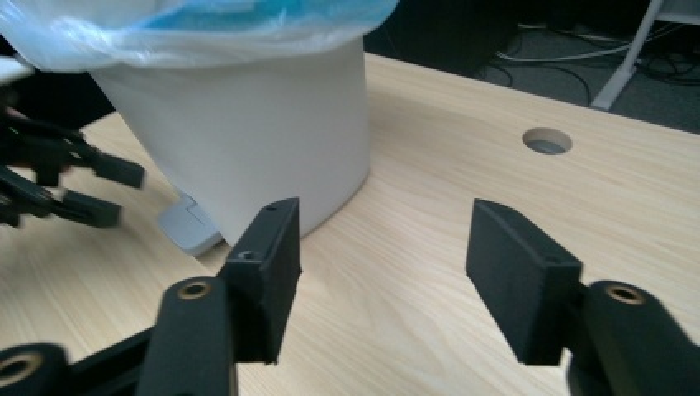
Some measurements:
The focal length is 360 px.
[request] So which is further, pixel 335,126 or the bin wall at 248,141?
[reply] The farther one is pixel 335,126.
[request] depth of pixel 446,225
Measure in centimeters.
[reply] Estimated at 32.2 centimeters.
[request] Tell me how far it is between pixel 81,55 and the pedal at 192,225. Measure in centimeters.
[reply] About 17.6 centimeters apart.
